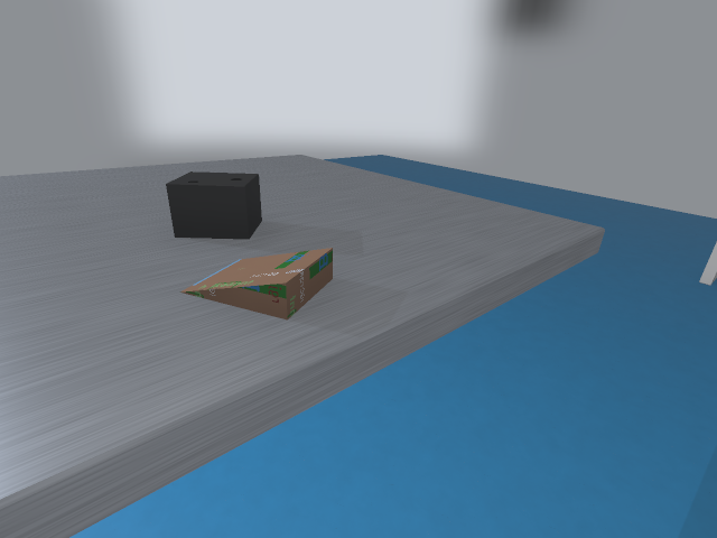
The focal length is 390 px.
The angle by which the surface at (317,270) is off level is 90 deg.
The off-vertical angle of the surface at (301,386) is 0 deg.
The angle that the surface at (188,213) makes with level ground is 90 deg.
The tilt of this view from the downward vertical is 66 deg.
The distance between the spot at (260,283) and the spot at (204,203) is 5.5 inches.
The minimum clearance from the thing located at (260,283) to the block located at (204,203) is 1.8 inches.
